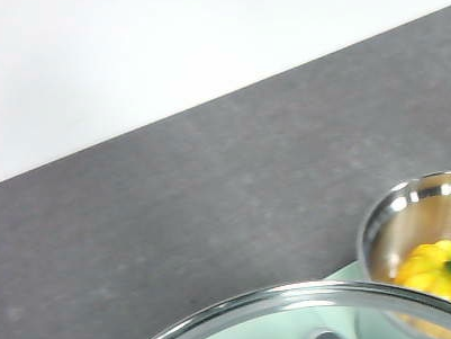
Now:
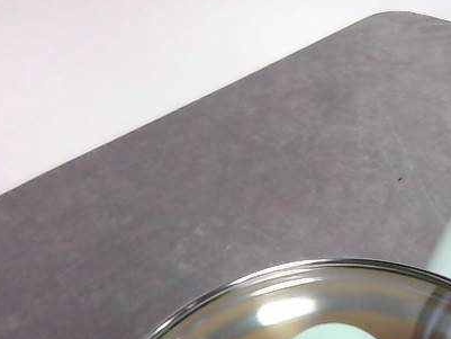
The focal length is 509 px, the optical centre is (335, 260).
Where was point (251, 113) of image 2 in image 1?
[410, 55]
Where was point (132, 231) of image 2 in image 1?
[321, 132]
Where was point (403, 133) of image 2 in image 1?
out of view
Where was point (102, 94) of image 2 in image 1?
[308, 26]
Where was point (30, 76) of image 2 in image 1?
[268, 8]
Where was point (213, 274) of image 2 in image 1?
[375, 171]
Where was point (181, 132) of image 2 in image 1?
[356, 63]
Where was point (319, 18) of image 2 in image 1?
out of view
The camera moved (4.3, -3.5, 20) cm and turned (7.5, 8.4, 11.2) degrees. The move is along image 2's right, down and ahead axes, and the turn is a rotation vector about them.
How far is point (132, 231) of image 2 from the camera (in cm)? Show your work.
Same point in image 1: (321, 132)
Lens distortion: small
Corrected for the turn = (321, 132) rotated by (-7.5, -8.4, -11.2) degrees = (229, 211)
Parallax in x = 229 - 132 = 97 px
Pixels from centre = 229 - 335 = -106 px
Depth = (focal length * move right - pixels from centre * move ahead) / parallax = (509 * 4.3 - (-106) * 20) / 97 = (2188.7 - (-2120)) / 97 = 4308.7 / 97 = 44.4 cm
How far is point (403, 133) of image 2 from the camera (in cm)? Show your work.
Same point in image 1: out of view, so can't triangulate
Estimated depth ≈ 54.5 cm
